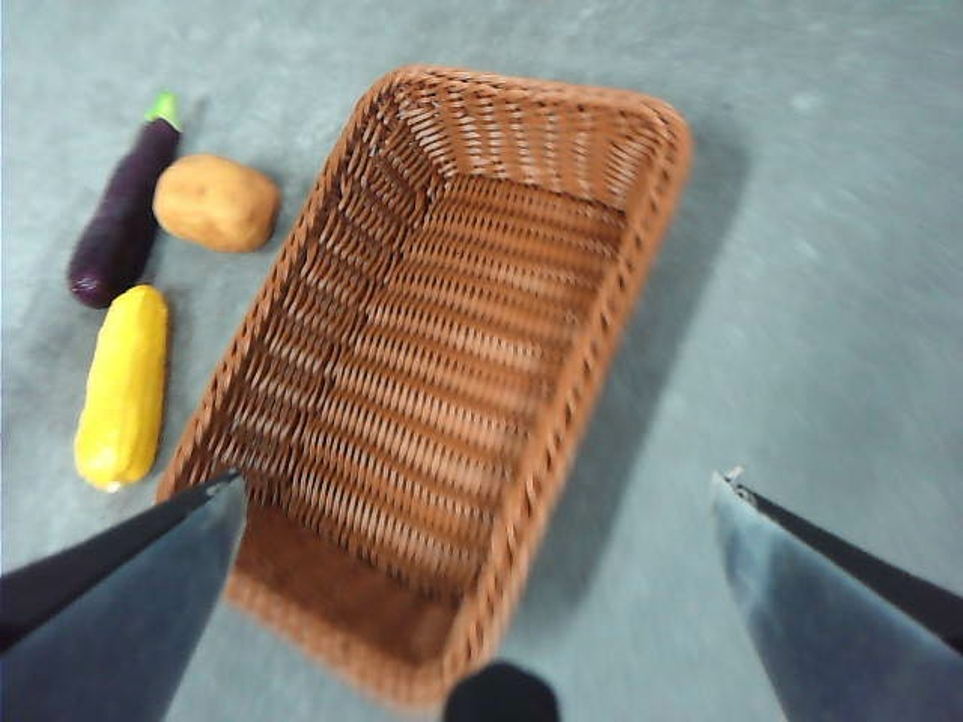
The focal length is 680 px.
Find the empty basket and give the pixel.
<453, 346>
